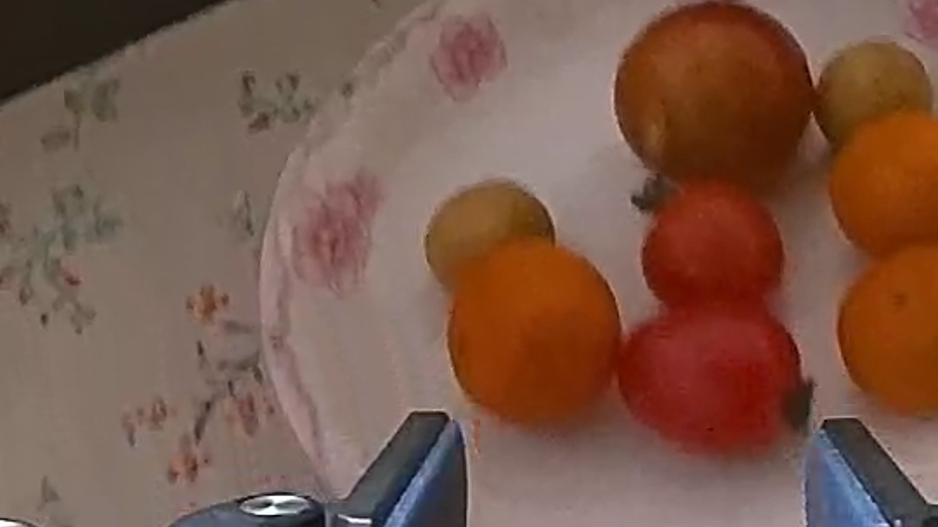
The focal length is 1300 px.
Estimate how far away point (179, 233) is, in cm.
31.8
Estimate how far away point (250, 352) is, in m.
0.290
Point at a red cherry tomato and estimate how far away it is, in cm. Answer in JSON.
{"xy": [710, 382], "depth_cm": 23.6}
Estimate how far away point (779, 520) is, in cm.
23.4
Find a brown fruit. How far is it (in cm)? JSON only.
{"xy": [718, 77], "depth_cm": 27.0}
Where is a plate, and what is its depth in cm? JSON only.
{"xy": [593, 522], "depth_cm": 23.7}
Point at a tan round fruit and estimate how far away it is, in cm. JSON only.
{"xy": [477, 217], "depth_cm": 26.7}
